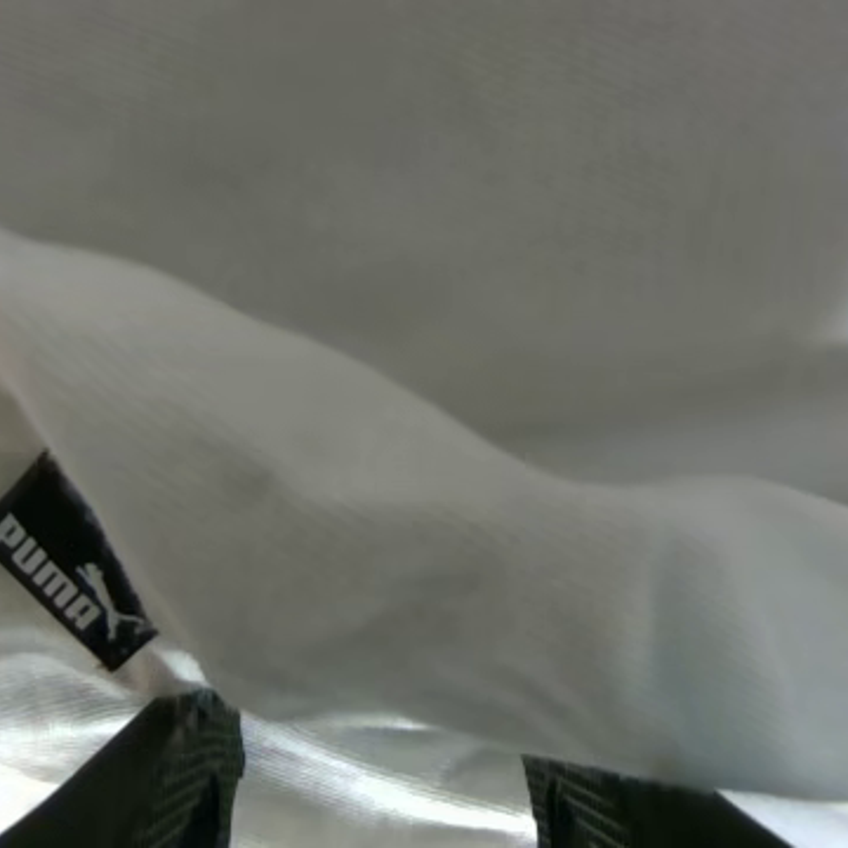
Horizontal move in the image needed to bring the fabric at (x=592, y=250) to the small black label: left.
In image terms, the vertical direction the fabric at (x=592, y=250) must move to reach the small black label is down.
